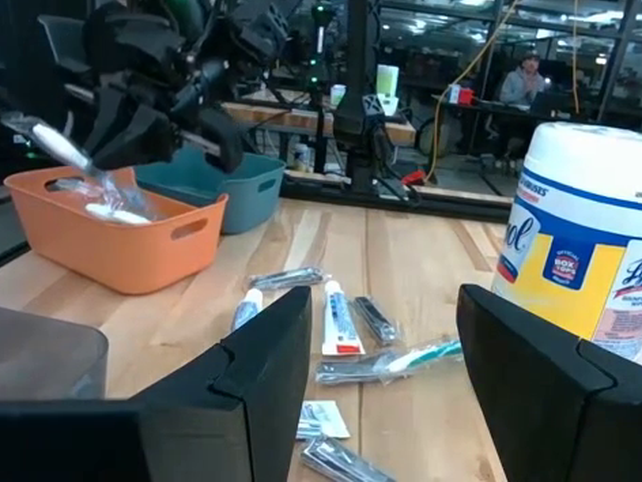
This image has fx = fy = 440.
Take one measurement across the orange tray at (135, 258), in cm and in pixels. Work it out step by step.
Actual size ~ 19.7 cm
Edges: (19, 217), (214, 251)
Size in the image = sqrt((214 - 19)**2 + (251 - 217)**2) = 198 px
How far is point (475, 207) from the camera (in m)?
0.780
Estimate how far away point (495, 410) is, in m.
0.086
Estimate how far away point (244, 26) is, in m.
0.470
